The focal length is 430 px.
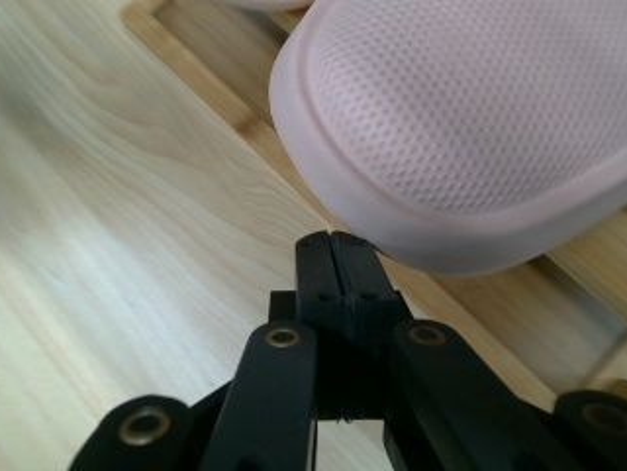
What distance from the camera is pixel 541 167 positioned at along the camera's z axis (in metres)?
0.12

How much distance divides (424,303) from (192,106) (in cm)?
23.3

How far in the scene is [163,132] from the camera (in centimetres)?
33.5

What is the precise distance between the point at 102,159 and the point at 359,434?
11.09 inches

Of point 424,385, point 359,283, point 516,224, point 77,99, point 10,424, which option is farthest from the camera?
point 77,99

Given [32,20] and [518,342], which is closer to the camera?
[518,342]

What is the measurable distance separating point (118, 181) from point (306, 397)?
316mm

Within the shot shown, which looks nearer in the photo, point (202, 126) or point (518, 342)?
point (518, 342)

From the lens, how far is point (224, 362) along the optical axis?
0.981ft

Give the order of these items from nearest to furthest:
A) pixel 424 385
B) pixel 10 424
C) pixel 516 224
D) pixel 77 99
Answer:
1. pixel 424 385
2. pixel 516 224
3. pixel 10 424
4. pixel 77 99

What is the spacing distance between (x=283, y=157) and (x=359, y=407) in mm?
261

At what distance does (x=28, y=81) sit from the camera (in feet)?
1.14

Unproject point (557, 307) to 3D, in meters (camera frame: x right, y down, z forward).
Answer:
(0.168, 0.049, 0.300)

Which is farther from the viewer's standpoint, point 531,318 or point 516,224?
point 531,318

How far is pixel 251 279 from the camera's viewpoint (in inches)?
12.23

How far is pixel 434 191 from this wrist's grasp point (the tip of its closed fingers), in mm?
36

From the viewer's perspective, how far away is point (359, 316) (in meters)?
0.08

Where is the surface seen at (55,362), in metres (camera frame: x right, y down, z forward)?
(-0.188, 0.092, 0.300)

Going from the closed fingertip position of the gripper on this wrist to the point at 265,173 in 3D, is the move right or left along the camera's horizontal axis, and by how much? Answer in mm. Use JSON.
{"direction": "left", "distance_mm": 41}

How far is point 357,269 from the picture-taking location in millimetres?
93

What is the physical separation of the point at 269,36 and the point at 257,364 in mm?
337

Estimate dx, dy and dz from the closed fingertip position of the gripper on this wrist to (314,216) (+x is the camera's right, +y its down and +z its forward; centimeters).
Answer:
(-0.4, -2.0, 20.6)

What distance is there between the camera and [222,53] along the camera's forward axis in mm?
344

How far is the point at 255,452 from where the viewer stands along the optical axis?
4.9 cm

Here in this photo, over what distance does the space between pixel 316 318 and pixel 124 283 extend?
271mm

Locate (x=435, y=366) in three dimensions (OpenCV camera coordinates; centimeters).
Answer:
(1.9, 2.0, 6.6)

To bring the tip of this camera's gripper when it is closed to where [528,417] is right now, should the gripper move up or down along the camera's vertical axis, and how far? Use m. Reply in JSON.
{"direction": "down", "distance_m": 0.017}
